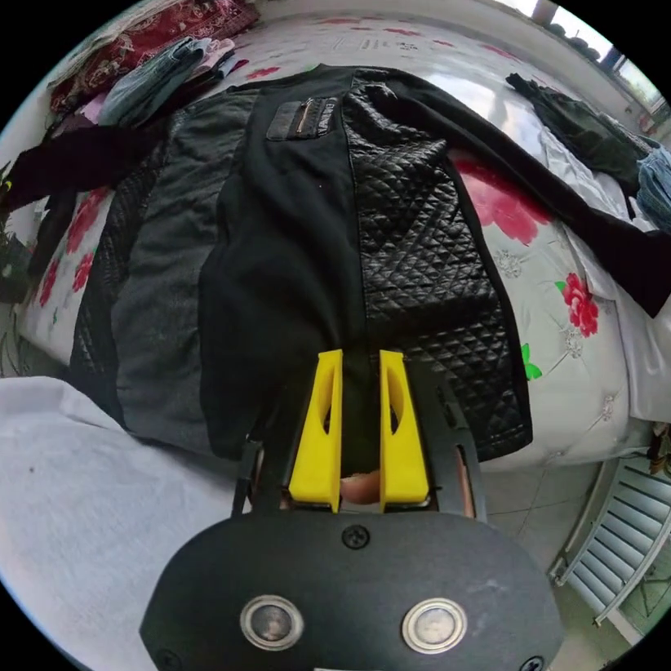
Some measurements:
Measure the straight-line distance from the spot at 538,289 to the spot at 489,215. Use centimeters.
Around 12.2 centimeters.

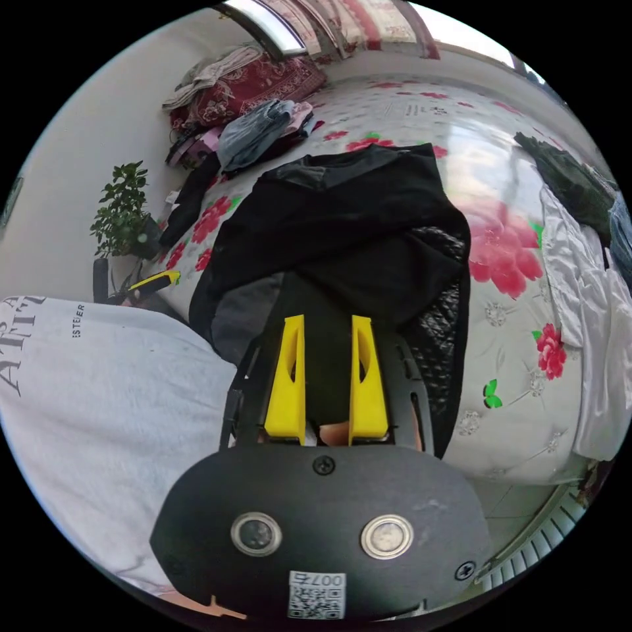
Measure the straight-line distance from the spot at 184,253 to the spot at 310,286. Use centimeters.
Around 73.5 centimeters.

